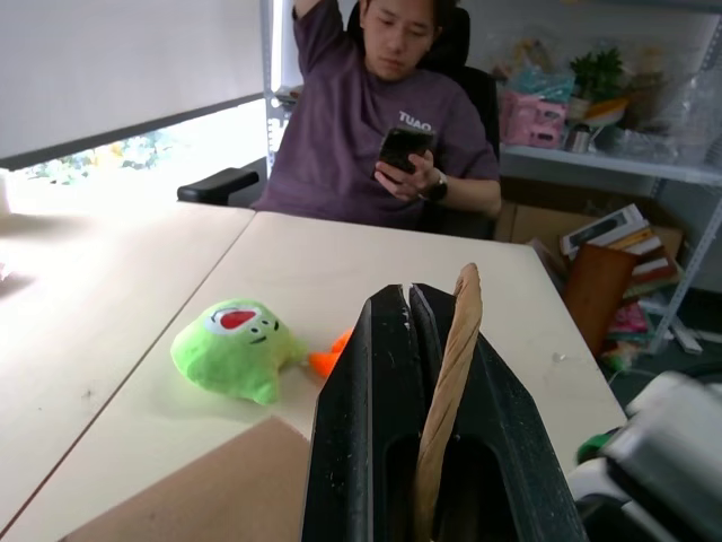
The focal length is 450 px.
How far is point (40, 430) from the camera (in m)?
0.30
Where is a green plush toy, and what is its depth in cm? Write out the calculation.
Pixel: (231, 352)
Opposite edges: (193, 322), (277, 374)
Size in the image = sqrt((277 - 193)^2 + (374 - 322)^2) = 99 px
Real size: about 7.6 cm
Distance = focal length * real size / size in the image = 450 * 7.6 / 99 = 34.5 cm
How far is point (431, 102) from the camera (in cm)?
100.0
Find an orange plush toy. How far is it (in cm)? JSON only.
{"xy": [322, 361], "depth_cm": 36.8}
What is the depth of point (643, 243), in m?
1.37
